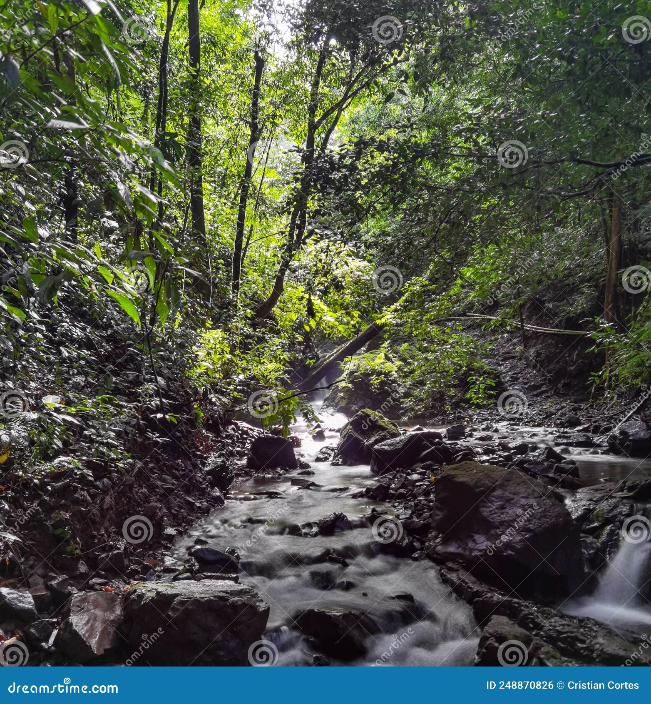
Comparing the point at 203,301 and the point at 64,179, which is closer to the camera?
the point at 64,179

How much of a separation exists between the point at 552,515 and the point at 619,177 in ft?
11.4

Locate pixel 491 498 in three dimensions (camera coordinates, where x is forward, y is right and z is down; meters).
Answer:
(5.21, 1.73, 1.53)

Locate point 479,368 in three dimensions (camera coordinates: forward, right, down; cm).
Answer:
(1400, 431, 47)

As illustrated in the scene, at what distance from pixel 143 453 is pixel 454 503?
12.1ft

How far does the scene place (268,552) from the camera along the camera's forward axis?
5.67 meters

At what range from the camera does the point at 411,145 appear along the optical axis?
5.62 metres

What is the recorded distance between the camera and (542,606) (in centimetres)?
422

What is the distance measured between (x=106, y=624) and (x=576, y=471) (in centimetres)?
623

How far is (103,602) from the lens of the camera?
377 cm

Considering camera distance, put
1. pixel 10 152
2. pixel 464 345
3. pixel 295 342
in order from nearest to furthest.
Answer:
pixel 10 152, pixel 464 345, pixel 295 342

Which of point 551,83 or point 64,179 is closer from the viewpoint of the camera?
point 64,179

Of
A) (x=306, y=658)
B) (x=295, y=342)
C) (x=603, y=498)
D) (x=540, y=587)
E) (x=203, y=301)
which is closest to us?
(x=306, y=658)

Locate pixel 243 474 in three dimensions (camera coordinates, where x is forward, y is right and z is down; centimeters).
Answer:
(909, -149, 222)

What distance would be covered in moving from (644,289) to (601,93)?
4.96 meters

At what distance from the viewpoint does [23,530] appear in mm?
3920

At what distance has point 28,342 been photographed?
4.05 m

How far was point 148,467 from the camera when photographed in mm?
5969

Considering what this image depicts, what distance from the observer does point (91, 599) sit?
3.75 metres

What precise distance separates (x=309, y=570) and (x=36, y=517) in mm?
2717

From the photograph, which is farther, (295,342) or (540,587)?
(295,342)

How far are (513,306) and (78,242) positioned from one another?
7.62m

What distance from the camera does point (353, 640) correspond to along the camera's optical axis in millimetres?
3961
